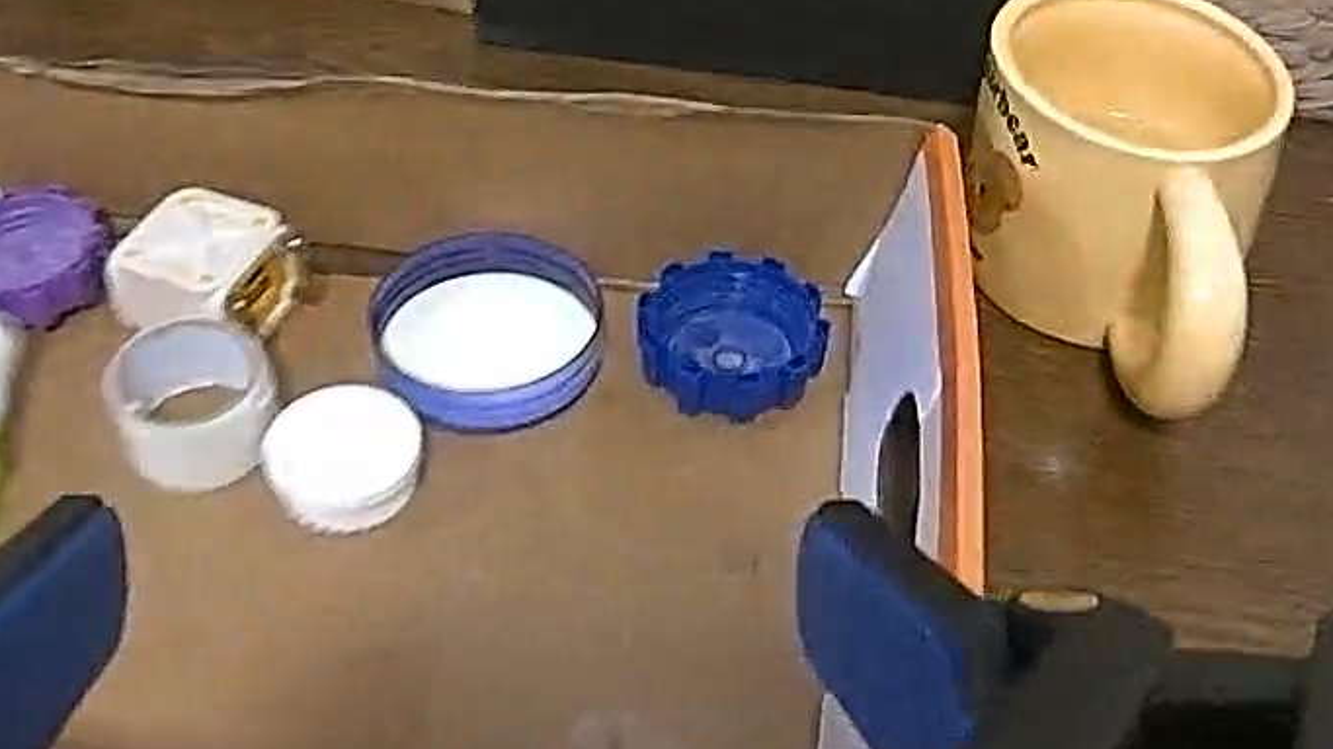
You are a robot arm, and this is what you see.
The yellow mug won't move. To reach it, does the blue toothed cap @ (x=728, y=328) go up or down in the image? up
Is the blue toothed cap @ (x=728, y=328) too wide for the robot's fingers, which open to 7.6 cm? no
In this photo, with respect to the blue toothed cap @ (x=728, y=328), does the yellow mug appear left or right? right
